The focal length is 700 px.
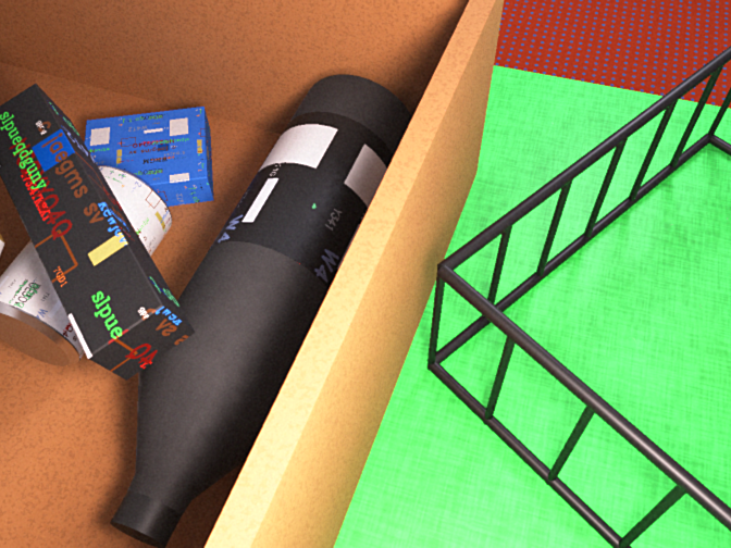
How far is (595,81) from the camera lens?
151.7 cm

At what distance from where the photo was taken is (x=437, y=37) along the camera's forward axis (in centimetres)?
44.7

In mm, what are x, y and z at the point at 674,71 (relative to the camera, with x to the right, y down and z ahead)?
(678, -444, 1531)

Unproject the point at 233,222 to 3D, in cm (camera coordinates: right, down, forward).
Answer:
(-7.9, -3.1, 41.9)

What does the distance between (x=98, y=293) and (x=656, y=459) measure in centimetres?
26.8

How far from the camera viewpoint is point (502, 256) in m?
0.406

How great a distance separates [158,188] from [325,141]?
0.146 metres

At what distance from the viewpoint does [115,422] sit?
1.413ft

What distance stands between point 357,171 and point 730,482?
287 millimetres

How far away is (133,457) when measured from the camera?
418 millimetres

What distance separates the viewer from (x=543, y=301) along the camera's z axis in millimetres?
479

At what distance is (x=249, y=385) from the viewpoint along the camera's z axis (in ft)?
1.173

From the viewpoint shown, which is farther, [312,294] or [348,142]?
[348,142]

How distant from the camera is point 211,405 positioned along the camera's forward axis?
353 millimetres

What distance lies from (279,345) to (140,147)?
0.240 meters

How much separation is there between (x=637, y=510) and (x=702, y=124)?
33.7 cm

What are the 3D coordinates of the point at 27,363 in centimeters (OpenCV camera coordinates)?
(-21.8, 5.8, 45.6)

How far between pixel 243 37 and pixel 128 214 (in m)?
0.156

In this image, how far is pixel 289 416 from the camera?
9.88 inches

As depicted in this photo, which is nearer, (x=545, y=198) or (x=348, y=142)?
(x=545, y=198)
